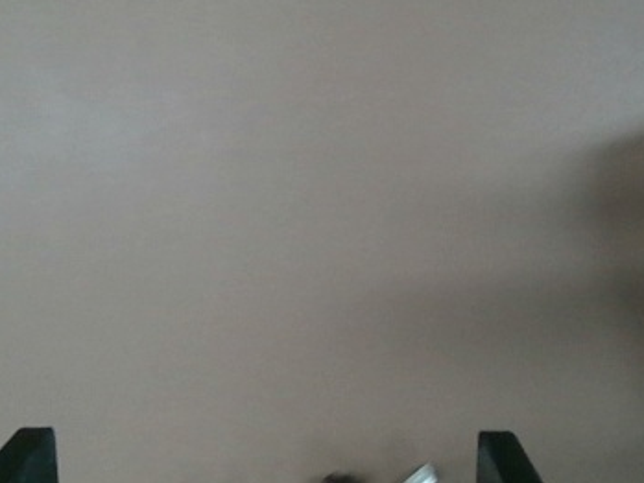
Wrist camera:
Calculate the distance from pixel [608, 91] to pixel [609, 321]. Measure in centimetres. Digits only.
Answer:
19.0
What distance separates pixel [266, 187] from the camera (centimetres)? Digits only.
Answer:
58.6
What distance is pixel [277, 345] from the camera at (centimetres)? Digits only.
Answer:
60.0
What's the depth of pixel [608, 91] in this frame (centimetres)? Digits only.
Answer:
58.0
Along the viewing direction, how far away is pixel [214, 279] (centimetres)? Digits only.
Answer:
59.3
